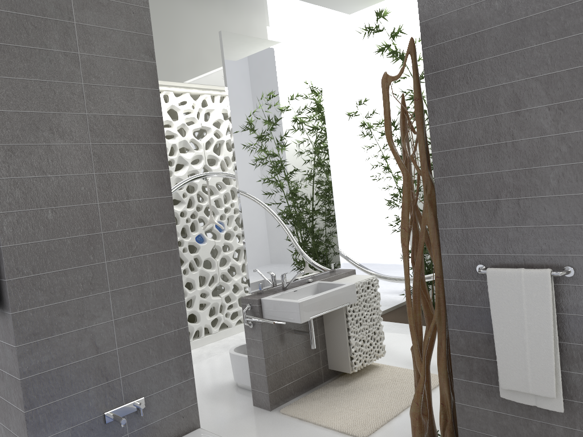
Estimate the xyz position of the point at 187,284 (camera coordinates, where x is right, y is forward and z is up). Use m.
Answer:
(-1.39, 6.74, -0.89)

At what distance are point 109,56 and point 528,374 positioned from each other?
2.42 m

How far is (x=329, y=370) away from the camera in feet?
13.9

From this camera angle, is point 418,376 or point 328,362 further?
point 328,362

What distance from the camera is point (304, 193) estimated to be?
4313 millimetres

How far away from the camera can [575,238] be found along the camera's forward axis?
220 cm

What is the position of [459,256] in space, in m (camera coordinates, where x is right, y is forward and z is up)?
(0.86, 2.58, -0.20)

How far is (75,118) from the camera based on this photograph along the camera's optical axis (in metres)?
2.20

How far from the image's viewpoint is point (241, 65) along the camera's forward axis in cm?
386

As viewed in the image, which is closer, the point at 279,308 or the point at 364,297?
the point at 279,308

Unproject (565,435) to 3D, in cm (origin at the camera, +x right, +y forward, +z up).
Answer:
(126, 232, -100)

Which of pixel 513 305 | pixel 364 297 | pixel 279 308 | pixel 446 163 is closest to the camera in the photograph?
pixel 513 305

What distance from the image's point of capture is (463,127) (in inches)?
98.1

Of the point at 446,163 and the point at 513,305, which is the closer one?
the point at 513,305

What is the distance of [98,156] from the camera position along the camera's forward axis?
7.45ft

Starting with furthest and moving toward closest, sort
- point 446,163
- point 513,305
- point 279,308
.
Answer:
point 279,308 > point 446,163 > point 513,305

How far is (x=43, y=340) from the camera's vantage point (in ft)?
6.79

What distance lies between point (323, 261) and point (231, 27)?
3417 mm

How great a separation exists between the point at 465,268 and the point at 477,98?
84 cm

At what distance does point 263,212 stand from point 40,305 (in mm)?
2094

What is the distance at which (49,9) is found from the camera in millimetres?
2144

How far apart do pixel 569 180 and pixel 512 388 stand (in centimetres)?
100

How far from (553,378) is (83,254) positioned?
7.05 ft
